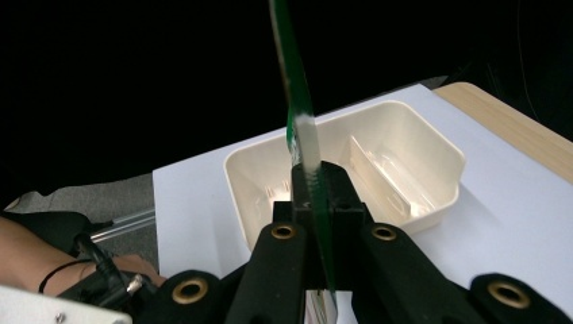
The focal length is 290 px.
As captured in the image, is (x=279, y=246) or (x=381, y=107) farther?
(x=381, y=107)

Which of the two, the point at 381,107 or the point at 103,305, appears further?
the point at 381,107

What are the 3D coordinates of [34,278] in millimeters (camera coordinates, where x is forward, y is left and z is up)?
(278, 240, -112)

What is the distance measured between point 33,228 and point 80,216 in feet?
0.186

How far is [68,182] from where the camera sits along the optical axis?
1238mm

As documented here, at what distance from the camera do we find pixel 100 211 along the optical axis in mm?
1350

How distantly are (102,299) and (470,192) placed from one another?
0.399 m

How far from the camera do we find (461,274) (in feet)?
0.989

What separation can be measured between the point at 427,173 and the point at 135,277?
0.324m

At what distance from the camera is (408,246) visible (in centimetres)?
6.4

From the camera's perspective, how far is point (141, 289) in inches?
7.75

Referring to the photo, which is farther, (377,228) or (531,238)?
(531,238)

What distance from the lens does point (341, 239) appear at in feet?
0.250

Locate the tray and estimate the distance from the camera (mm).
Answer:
(443, 193), 336 mm

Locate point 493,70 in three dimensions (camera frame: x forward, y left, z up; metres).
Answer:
(1.279, -0.912, 0.399)

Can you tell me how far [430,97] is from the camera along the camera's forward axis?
1.711 feet

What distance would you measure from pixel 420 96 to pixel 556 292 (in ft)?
1.140

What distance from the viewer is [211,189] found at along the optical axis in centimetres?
43.0

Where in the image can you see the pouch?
[297, 101]
